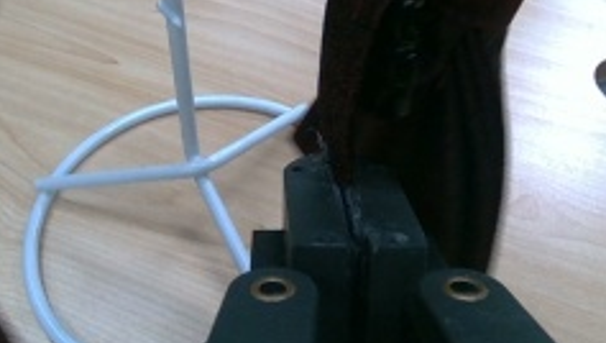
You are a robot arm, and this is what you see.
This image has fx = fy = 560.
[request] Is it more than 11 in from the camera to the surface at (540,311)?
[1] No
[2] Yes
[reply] 1
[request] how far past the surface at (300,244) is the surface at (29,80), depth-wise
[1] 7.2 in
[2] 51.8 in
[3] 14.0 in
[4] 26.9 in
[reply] 1
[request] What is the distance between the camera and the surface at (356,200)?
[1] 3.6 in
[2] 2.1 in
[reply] 1
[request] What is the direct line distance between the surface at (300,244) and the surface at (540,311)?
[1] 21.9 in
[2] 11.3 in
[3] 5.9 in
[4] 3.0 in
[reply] 3
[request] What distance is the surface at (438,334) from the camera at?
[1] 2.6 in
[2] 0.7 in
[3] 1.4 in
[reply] 1
